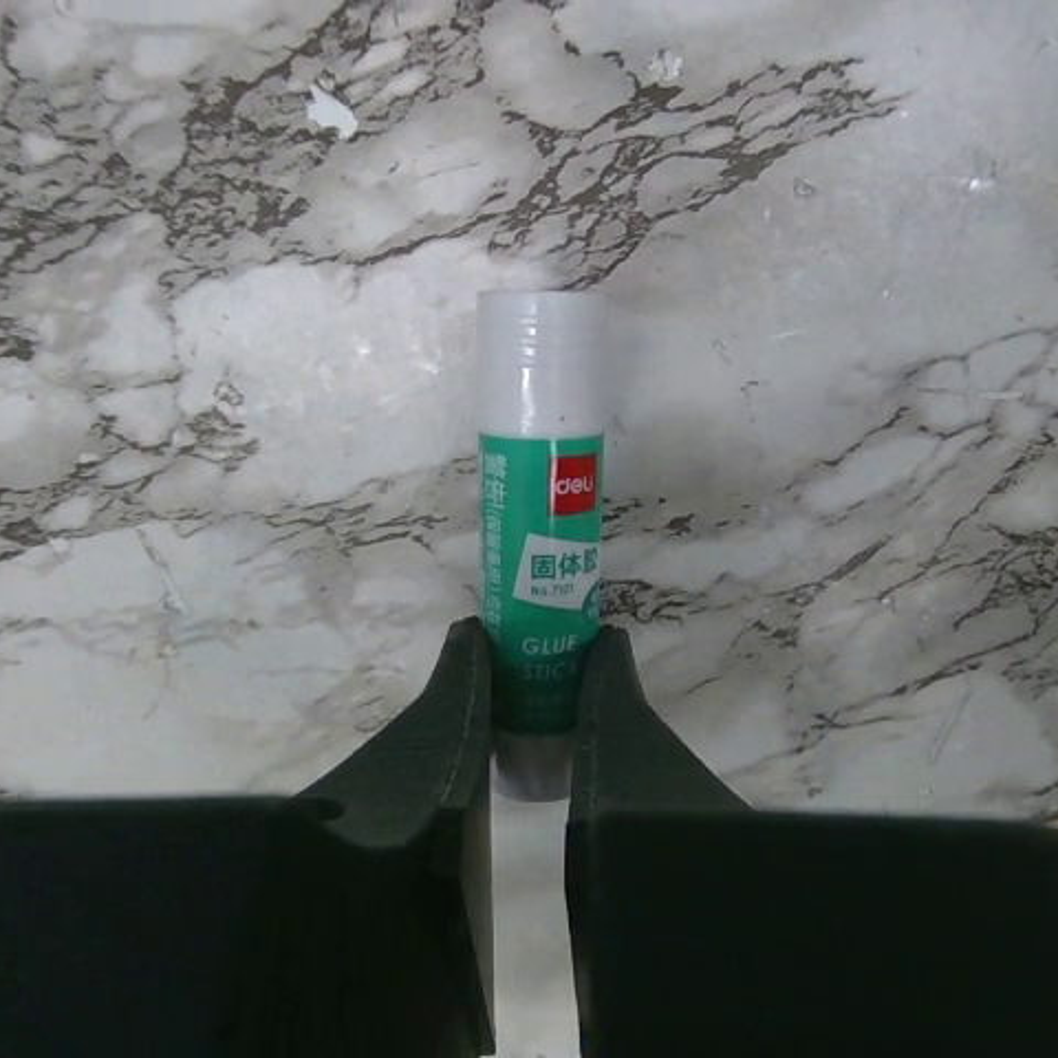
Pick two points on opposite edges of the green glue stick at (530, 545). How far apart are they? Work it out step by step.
Actual span ≈ 1.8 cm
Edge pixels: (481, 545), (598, 545)
Span in the image = 598 - 481 = 117 px
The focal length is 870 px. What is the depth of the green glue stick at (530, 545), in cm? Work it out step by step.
Distance from the camera = focal length * actual span / span in the image = 870 * 1.8 / 117 = 13.4 cm
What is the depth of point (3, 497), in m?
0.16
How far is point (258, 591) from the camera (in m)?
0.16
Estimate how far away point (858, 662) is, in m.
0.16
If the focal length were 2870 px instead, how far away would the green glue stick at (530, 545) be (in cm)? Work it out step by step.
Distance from the camera = focal length * actual span / span in the image = 2870 * 1.8 / 117 = 44.2 cm
